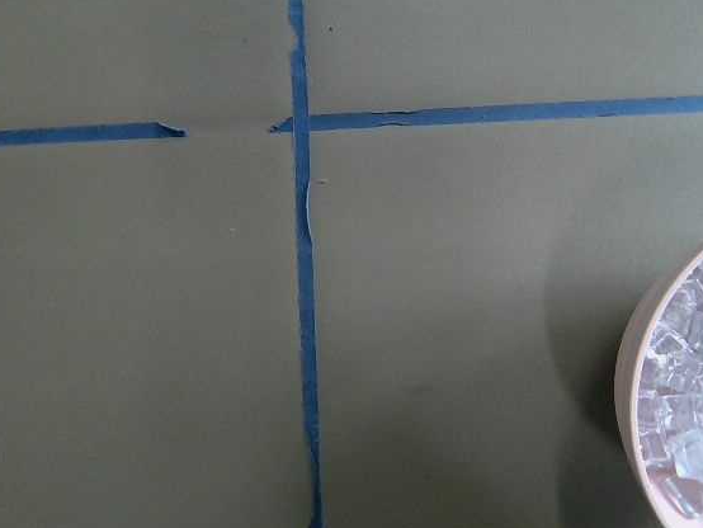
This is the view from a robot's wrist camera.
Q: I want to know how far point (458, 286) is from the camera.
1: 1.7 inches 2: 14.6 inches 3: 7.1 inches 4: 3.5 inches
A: 2
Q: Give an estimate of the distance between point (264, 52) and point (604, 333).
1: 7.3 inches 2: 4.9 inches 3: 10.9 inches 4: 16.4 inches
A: 3
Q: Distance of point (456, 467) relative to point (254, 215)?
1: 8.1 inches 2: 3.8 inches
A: 1
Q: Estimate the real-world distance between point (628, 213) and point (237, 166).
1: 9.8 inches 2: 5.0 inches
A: 1
